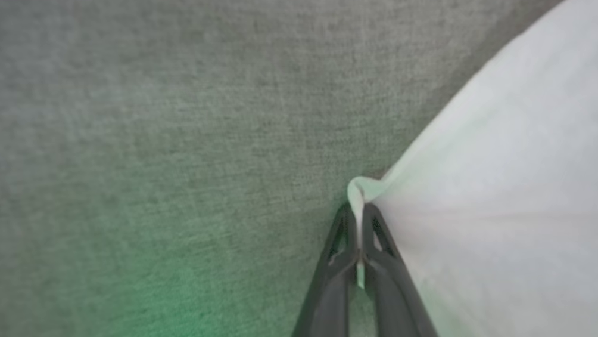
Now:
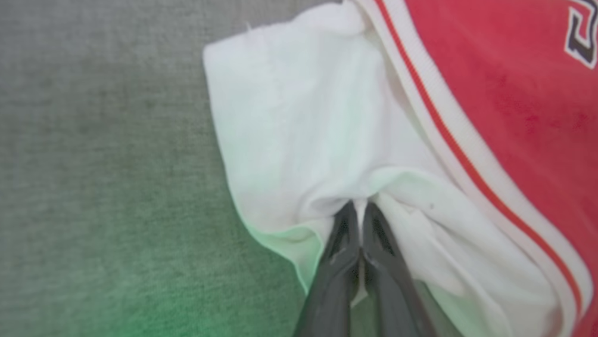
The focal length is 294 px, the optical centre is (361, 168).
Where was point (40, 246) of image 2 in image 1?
out of view
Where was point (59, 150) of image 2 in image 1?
out of view
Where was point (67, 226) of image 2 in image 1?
out of view
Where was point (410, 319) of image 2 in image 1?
on the gripper
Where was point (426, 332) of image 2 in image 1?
on the gripper
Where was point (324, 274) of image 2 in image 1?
on the gripper
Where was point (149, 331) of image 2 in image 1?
out of view
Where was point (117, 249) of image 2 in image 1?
out of view
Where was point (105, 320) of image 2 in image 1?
out of view
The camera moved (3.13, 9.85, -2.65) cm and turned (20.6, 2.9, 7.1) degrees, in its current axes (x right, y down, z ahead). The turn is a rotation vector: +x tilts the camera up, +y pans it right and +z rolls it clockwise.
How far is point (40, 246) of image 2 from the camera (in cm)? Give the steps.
In image 1: out of view, so can't triangulate
Depth by eye: about 6.8 cm
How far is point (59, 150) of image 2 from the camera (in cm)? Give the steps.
In image 1: out of view, so can't triangulate
Depth by eye: about 7.2 cm
